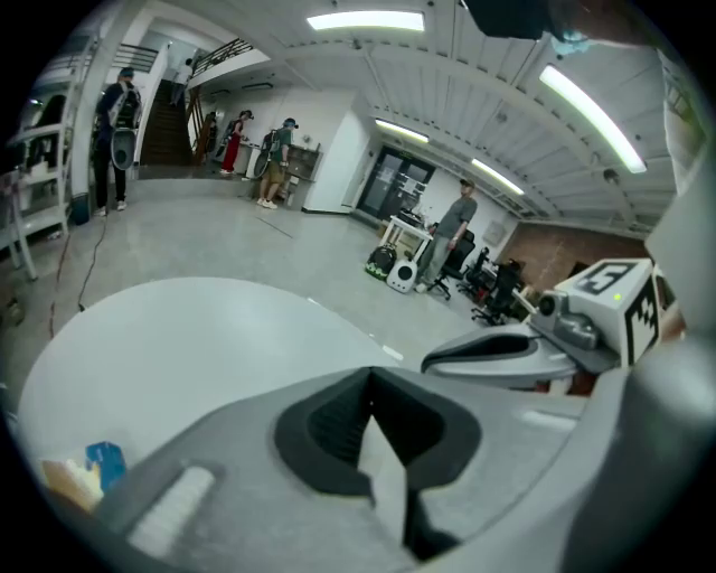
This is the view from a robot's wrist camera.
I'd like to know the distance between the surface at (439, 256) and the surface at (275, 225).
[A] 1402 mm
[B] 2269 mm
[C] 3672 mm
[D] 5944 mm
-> [B]
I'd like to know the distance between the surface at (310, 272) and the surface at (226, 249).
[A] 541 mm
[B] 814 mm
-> [B]
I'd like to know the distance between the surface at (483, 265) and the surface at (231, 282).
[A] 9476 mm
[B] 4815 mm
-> [B]
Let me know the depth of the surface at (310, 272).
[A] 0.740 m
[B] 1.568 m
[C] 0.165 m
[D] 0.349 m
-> [B]
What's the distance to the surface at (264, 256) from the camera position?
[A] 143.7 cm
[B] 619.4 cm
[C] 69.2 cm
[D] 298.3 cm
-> [A]
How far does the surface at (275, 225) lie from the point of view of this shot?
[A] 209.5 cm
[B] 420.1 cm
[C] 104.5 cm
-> [A]
